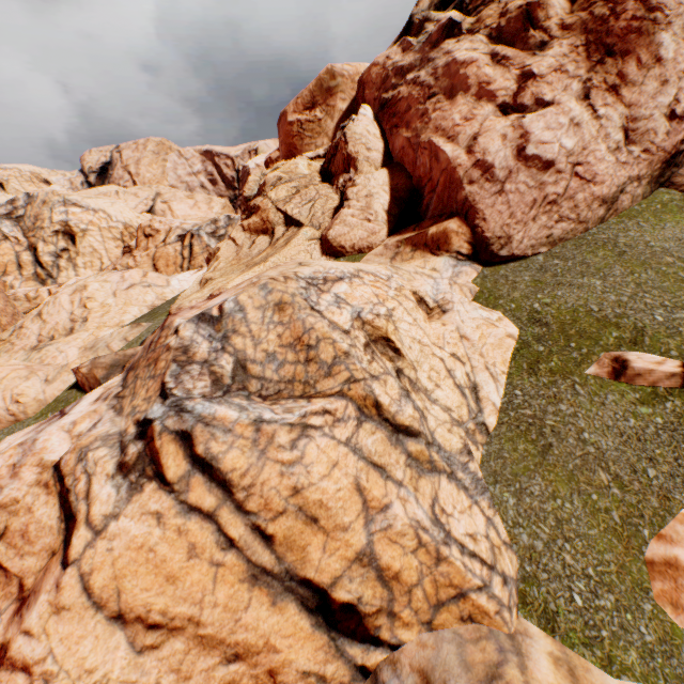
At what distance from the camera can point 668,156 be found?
20.0 ft

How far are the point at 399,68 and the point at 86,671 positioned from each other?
12.9 m

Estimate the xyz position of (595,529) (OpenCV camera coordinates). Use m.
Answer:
(2.71, 2.00, 3.65)

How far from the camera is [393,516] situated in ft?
10.7

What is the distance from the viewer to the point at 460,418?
4.54 meters

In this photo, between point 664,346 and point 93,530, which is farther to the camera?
point 664,346

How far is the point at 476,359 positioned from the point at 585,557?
2531mm

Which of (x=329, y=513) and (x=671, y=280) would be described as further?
(x=671, y=280)

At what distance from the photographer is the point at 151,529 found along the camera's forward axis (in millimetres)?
3074

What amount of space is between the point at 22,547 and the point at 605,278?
26.5ft

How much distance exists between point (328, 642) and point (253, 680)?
74 cm

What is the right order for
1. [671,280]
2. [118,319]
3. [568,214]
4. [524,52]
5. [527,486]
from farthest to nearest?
[118,319]
[524,52]
[568,214]
[671,280]
[527,486]

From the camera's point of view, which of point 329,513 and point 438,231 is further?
point 438,231

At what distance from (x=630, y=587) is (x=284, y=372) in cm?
401

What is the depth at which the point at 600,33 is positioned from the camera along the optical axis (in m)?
6.19

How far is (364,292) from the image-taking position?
4.48 m

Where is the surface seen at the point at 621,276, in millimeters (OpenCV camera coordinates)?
(4306, -1013, 5270)

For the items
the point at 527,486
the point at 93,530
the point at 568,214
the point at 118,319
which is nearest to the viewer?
the point at 93,530

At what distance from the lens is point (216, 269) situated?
9242 millimetres

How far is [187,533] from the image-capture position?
308 cm

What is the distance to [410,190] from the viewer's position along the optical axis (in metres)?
8.37

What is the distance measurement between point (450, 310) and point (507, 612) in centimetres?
390

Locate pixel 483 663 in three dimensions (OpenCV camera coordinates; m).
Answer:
(1.22, 2.77, 2.95)
